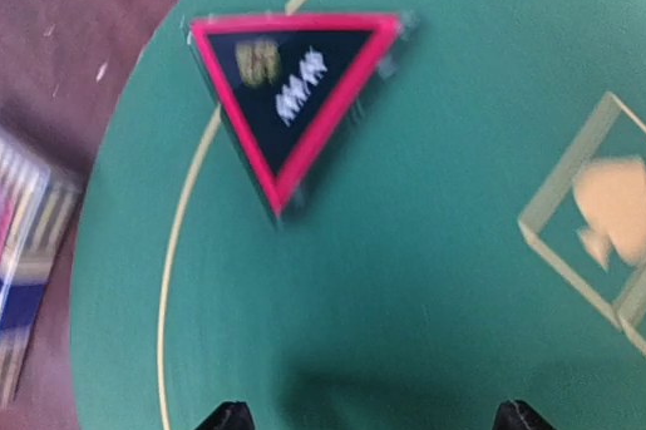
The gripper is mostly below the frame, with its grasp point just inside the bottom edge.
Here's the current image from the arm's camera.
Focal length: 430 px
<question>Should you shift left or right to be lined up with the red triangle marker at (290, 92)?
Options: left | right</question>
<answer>left</answer>
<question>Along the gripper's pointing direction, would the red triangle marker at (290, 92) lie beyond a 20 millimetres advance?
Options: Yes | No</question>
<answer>Yes</answer>
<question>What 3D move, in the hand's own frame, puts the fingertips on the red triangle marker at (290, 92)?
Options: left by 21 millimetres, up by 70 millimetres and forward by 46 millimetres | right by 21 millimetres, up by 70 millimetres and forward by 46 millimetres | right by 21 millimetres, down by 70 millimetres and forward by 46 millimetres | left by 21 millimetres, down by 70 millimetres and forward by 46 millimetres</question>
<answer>left by 21 millimetres, up by 70 millimetres and forward by 46 millimetres</answer>
